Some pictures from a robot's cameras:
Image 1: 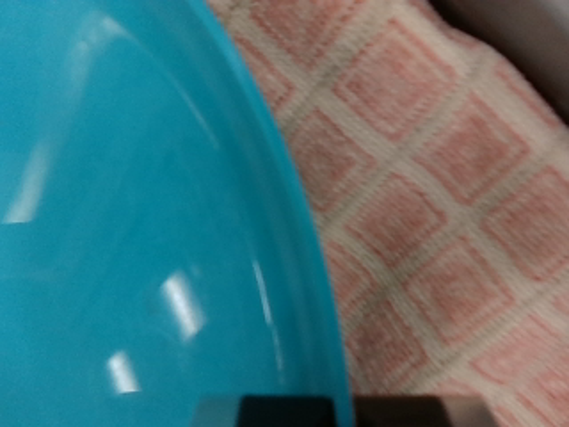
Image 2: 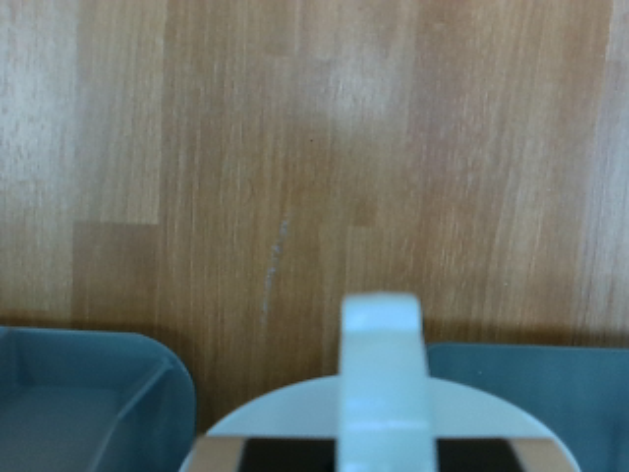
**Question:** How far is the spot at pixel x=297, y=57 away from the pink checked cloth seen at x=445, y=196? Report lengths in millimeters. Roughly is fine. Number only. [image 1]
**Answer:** 43

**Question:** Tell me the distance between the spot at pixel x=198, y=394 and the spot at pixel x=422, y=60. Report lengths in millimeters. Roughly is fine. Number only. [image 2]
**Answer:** 138

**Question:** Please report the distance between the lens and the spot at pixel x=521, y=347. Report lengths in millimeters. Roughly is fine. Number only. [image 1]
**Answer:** 122

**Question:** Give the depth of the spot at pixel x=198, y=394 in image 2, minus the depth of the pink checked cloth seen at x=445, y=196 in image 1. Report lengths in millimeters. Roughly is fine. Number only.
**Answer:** 95

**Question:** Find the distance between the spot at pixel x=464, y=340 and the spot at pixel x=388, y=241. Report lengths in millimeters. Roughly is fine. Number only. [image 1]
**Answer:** 27

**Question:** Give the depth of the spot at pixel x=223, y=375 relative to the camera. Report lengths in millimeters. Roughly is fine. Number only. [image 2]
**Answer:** 211

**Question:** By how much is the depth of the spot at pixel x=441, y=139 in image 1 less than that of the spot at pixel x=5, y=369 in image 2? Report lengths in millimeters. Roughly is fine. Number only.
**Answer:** 71

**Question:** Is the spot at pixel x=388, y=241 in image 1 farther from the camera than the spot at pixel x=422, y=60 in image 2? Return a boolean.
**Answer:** false

